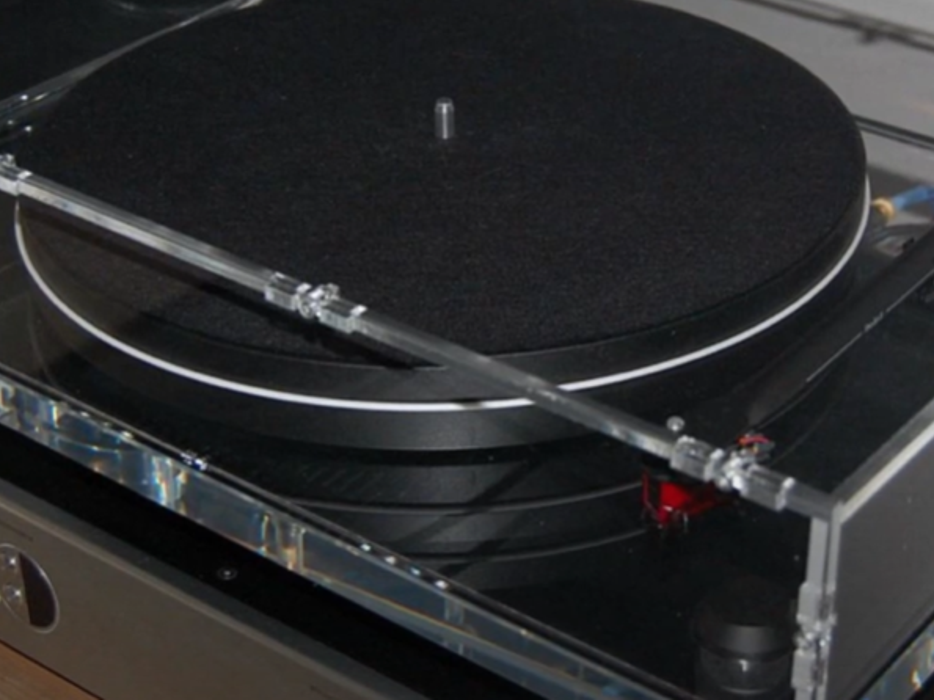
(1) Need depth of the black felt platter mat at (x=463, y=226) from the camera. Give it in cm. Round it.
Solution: Close to 104 cm.
